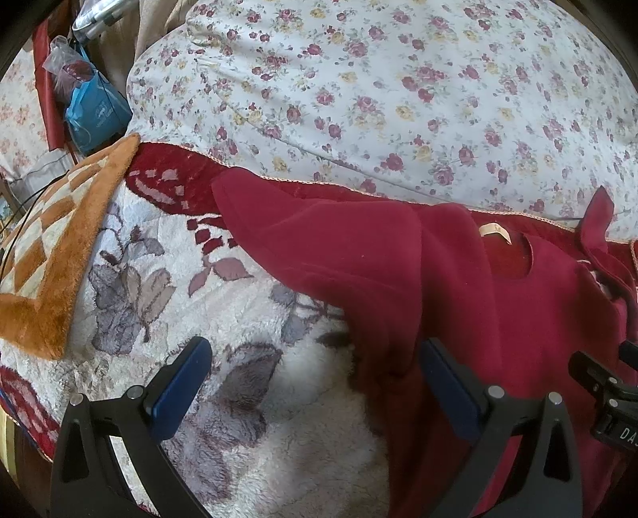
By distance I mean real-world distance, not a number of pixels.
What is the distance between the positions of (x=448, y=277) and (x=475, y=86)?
31.9 cm

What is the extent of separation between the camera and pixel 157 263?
25.9 cm

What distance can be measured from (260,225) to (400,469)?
0.27 metres

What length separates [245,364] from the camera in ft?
0.49

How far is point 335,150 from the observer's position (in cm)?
32.5

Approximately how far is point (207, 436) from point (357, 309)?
0.12 meters

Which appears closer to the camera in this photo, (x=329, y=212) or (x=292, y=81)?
(x=329, y=212)

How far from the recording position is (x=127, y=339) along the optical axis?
0.19 meters

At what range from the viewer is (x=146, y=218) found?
0.25 metres

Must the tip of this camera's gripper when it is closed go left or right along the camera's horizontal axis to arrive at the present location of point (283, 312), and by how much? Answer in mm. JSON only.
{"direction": "left", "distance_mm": 24}

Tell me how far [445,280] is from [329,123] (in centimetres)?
27.7

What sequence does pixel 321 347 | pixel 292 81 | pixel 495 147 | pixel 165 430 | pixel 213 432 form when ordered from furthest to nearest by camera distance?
pixel 292 81
pixel 495 147
pixel 321 347
pixel 213 432
pixel 165 430

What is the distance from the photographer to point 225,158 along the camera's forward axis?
371 millimetres

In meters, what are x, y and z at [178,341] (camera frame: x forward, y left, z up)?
(0.185, 0.121, -0.066)

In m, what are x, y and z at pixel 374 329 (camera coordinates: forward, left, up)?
(0.132, -0.033, -0.035)

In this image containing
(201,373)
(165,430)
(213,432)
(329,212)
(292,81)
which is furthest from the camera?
(292,81)

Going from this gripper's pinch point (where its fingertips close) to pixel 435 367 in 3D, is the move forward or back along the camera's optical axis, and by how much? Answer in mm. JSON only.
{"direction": "back", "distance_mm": 41}

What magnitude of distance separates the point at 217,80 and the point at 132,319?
0.41m

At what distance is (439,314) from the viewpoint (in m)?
0.14

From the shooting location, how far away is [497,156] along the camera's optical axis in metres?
0.26

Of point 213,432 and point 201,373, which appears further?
point 213,432

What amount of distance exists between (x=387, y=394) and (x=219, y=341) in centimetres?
13.2

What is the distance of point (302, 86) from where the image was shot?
0.31 m

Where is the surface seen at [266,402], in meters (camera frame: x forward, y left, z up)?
(0.140, 0.032, -0.088)

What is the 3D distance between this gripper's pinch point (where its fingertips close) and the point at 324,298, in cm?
3.4

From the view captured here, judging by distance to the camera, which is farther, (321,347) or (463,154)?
(463,154)

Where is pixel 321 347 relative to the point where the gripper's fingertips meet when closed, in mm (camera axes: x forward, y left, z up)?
(36, -5, -22)
